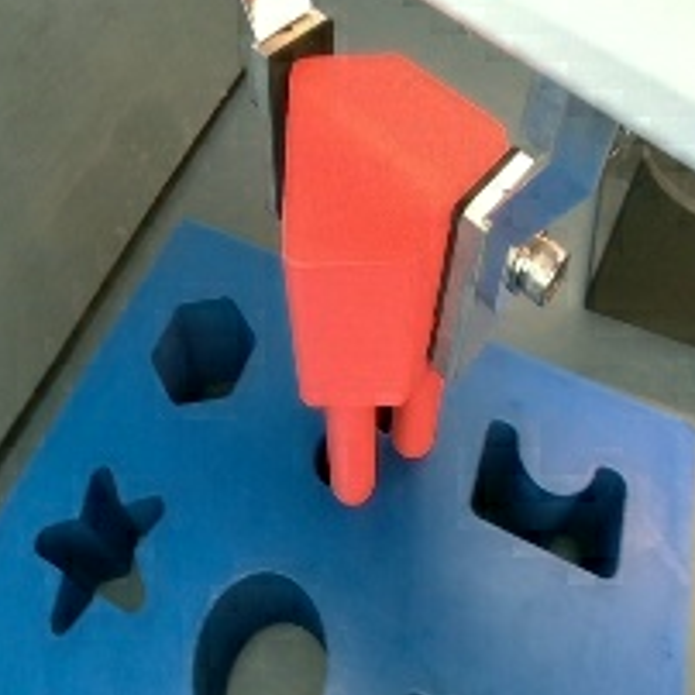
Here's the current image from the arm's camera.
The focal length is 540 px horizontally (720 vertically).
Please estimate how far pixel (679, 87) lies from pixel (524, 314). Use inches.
About 9.0 in.

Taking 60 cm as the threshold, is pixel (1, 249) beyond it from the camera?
No.

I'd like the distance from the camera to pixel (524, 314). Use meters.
Roughly 0.285 m.

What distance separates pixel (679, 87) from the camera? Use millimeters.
Approximately 64 mm.

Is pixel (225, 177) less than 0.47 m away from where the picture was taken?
Yes.

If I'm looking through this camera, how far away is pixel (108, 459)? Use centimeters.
Depth: 19.8 cm.

